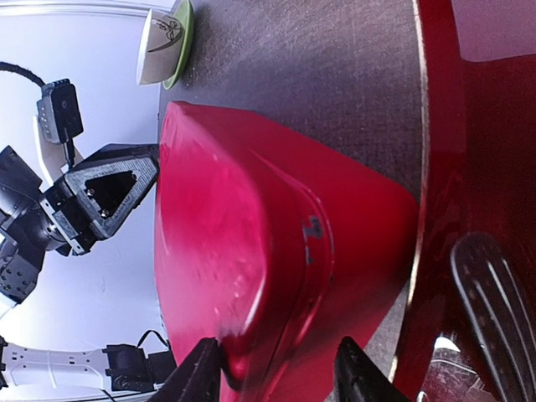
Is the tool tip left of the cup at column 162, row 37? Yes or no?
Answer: no
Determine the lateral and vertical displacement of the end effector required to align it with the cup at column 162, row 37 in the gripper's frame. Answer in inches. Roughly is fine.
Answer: You'd move 6 inches to the left and 6 inches up.
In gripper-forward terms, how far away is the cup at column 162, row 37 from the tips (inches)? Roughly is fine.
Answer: 12 inches along the approach axis.
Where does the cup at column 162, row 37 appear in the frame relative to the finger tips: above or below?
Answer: The cup at column 162, row 37 appears above the finger tips in the frame.
